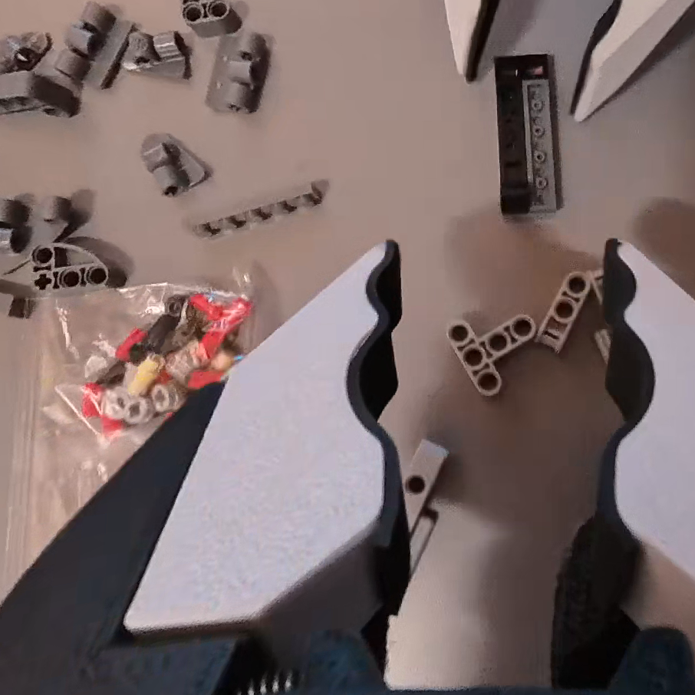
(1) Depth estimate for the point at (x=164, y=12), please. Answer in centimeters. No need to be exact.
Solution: I'd estimate 22 cm.
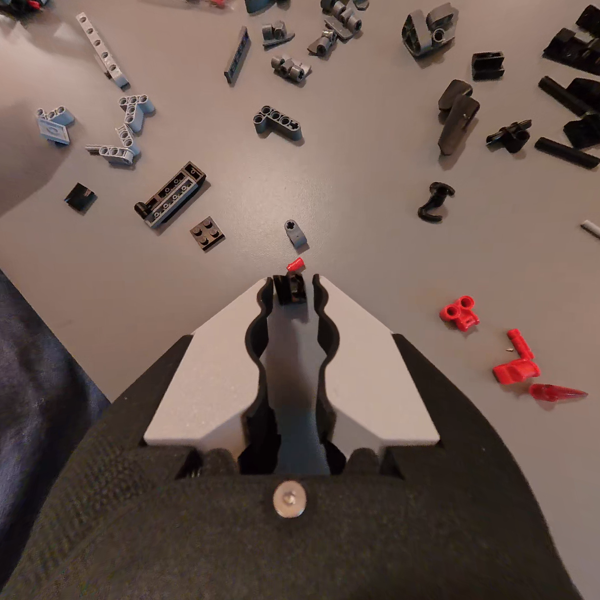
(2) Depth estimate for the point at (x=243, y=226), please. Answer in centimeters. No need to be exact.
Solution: I'd estimate 17 cm.
